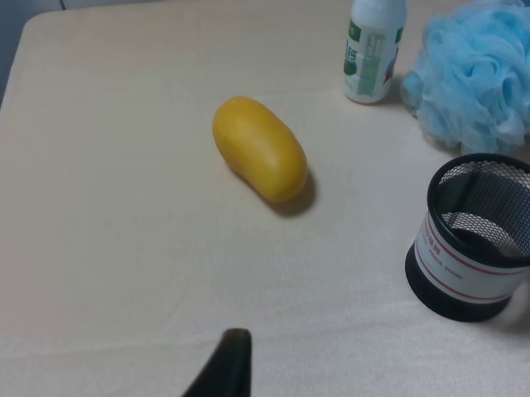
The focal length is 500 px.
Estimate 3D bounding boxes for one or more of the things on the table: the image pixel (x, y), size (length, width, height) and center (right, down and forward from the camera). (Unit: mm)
1. yellow mango: [256, 144]; [101, 53, 54]; [-4, -36, 439] mm

